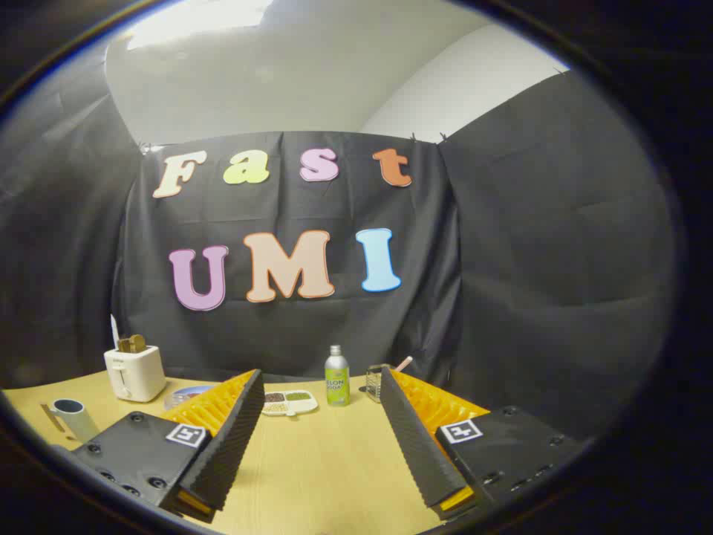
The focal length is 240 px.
### i need the depth for the point at (224, 355)
A rough figure will do. Reply in plain English.
831 millimetres, roughly.

### Depth of the point at (365, 221) from the viewer? A rough figure will do. Reply in plain English.
The point at (365, 221) sits about 1081 millimetres away.

### What distance is the point at (304, 182) from the camera at? A rough figure will do. Reply in plain English.
1090 millimetres, roughly.

### Please verify whether the lens is less than 2000 millimetres from the point at (272, 345).
yes

### Depth of the point at (218, 206) from the viewer? A rough figure will do. Reply in plain English.
Its depth is about 991 millimetres.

